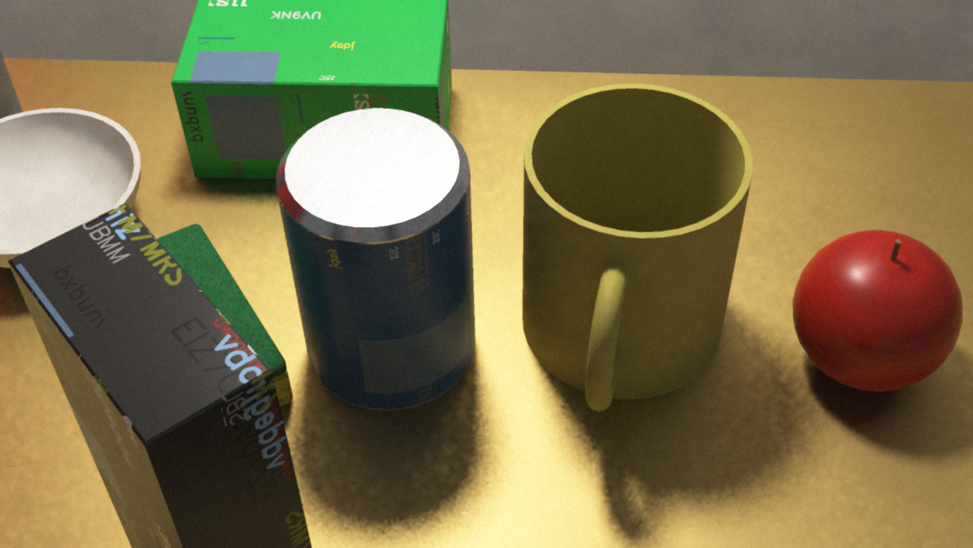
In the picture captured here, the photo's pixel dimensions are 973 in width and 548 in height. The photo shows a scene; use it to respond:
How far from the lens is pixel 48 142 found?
0.630 metres

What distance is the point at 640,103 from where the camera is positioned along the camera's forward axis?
52.8 centimetres

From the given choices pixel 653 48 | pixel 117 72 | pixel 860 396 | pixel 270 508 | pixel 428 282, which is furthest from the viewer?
pixel 653 48

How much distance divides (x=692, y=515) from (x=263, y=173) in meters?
0.275

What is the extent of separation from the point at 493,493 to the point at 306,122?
0.682 feet

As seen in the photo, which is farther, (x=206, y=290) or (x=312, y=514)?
(x=206, y=290)

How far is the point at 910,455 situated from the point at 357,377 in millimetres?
229

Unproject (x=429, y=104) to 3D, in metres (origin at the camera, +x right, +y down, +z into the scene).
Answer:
(-0.027, -0.080, 0.592)

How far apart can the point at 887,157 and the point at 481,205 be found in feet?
0.683

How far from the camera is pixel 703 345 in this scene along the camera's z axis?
530 millimetres

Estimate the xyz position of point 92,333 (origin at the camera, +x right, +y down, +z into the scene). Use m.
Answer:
(-0.108, 0.016, 0.345)

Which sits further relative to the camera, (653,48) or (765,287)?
(653,48)

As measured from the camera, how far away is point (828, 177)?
62.8cm

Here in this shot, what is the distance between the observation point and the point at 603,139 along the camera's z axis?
1.778 ft

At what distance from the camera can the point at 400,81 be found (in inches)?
23.06

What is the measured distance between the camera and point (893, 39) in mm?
790

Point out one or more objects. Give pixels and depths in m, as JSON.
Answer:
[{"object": "mug", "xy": [660, 276], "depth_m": 0.481}, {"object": "bowl", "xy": [61, 174], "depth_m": 0.630}]

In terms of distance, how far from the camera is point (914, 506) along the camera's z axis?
500 mm
